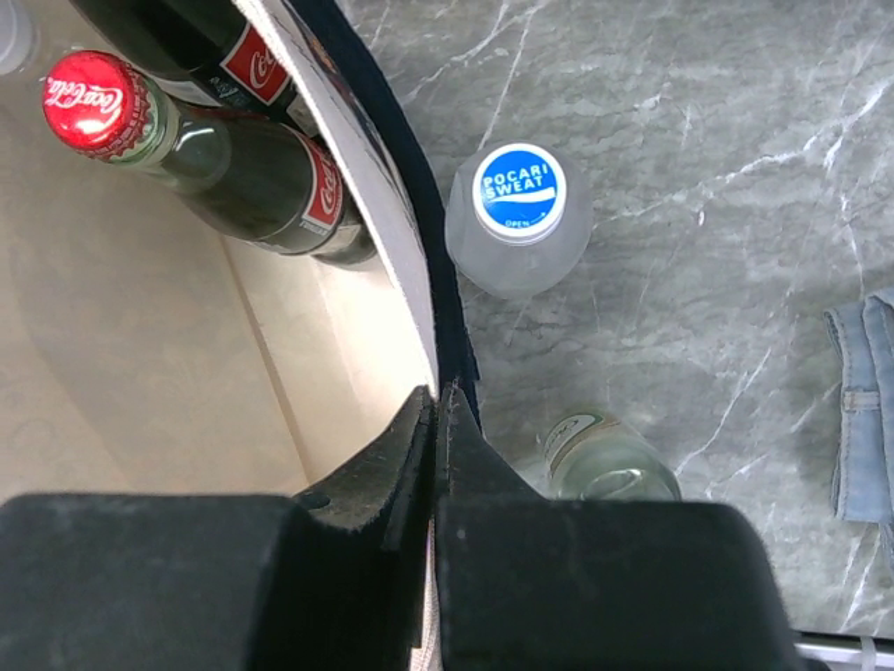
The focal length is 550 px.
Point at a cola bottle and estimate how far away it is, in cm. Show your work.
Position in the image: (256, 178)
Endpoints: (192, 208), (231, 115)
Span in the image = sqrt((231 - 192)^2 + (208 - 115)^2) = 101 px
Physical span: about 3.7 cm
Distance = focal length * physical span / span in the image = 550 * 3.7 / 101 = 20.1 cm
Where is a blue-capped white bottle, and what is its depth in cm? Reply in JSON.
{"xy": [520, 208], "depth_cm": 17.2}
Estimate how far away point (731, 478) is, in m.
0.37
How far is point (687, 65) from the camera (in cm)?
36.1
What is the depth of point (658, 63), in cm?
36.3
